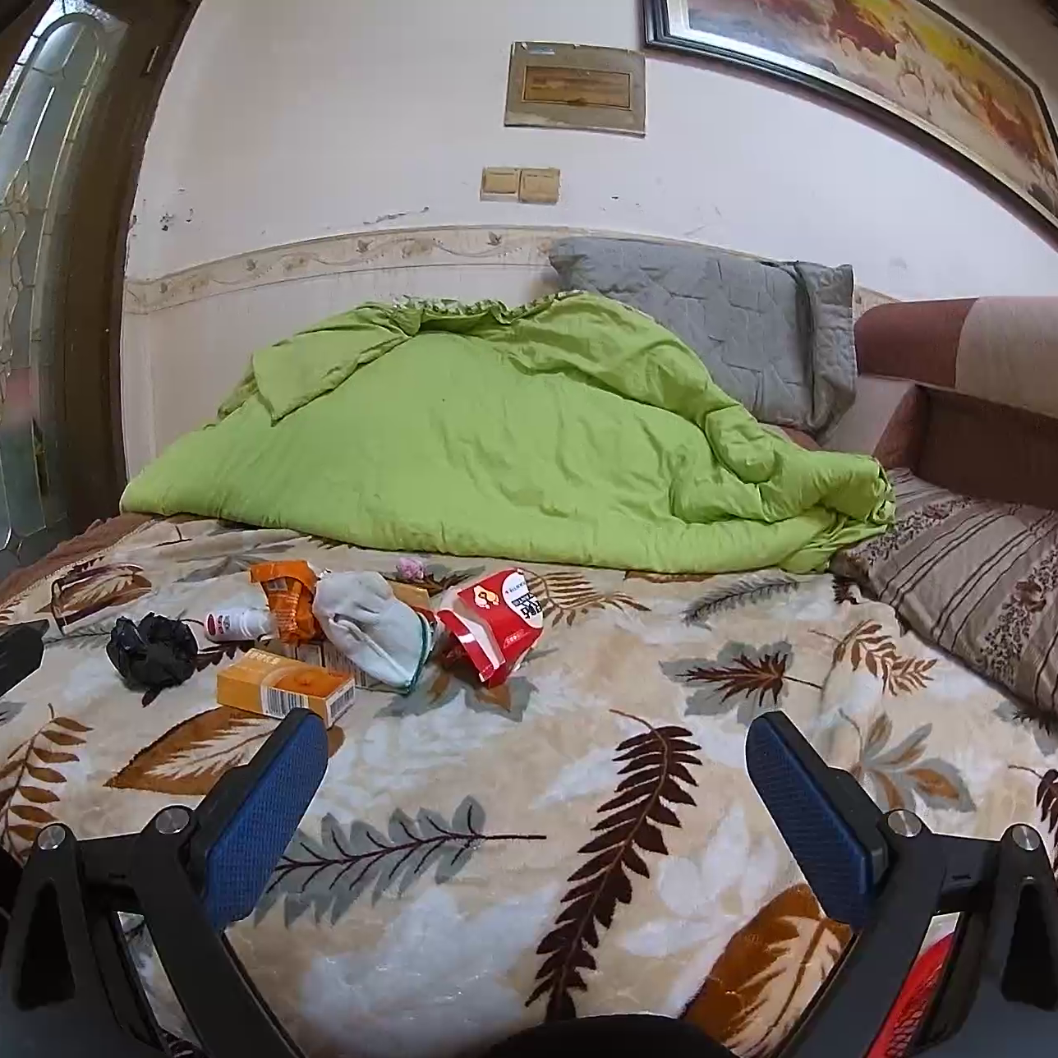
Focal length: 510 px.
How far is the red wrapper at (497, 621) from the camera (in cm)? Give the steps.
Actual size ≈ 7.6 cm
Opposite edges: (470, 583), (523, 657)
Size in pixels = sqrt((523 - 470)^2 + (657 - 583)^2) = 91 px
Depth = focal length * actual size / size in pixels = 510 * 7.6 / 91 = 42.6 cm
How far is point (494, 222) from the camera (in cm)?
91.7
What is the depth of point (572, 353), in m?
0.85
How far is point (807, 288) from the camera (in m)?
0.81
